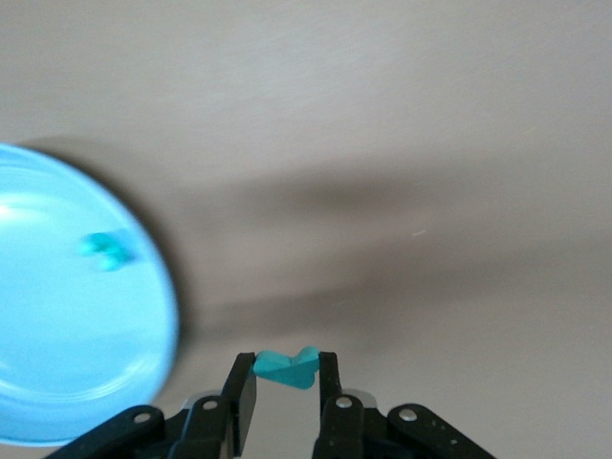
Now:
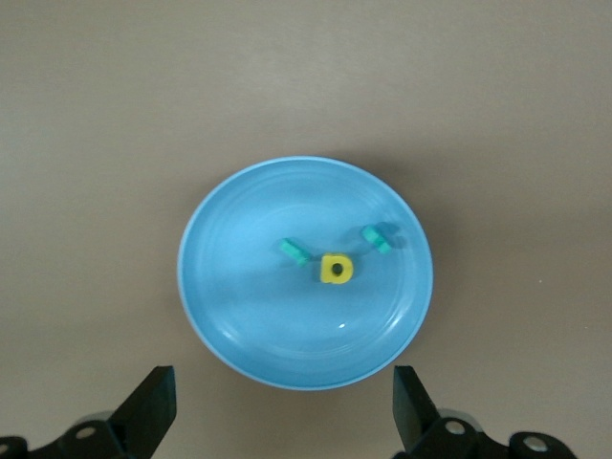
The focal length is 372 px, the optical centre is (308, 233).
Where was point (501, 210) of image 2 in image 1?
[277, 213]
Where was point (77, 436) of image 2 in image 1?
on the gripper
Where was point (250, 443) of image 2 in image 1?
out of view
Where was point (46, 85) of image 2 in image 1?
out of view
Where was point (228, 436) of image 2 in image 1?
out of view
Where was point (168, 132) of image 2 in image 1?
out of view
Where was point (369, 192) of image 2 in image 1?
[90, 191]
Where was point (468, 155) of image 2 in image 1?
[222, 141]
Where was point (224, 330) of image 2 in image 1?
out of view
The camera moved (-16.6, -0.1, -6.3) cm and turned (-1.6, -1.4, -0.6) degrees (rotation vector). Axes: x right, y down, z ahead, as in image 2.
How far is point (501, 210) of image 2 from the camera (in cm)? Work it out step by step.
In image 1: (277, 213)
Lens distortion: small
Without the rotation = (277, 213) rotated by (1.6, 1.4, 0.6) degrees = (286, 202)
Shift in x = 286 - 501 = -215 px
Pixels from centre = 286 - 308 = -22 px
Depth = (focal length * move right - pixels from centre * move ahead) / shift = (372 * (-16.6) - (-22) * (-6.3)) / (-215) = (-6175.2 - 138.6) / (-215) = -6313.8 / (-215) = 29.4 cm
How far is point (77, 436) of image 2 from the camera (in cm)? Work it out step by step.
In image 1: it moves with the camera, so can't triangulate
Depth by eye ≈ 10.0 cm
